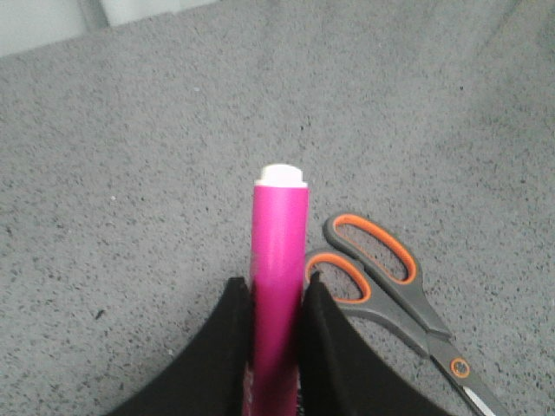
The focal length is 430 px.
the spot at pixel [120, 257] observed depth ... 0.277 m
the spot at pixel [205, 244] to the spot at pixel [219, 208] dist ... 0.032 m
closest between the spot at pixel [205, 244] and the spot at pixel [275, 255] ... the spot at pixel [275, 255]
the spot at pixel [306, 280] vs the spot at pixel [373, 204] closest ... the spot at pixel [306, 280]
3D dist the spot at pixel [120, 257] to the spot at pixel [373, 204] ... 0.186 m
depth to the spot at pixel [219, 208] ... 0.311 m
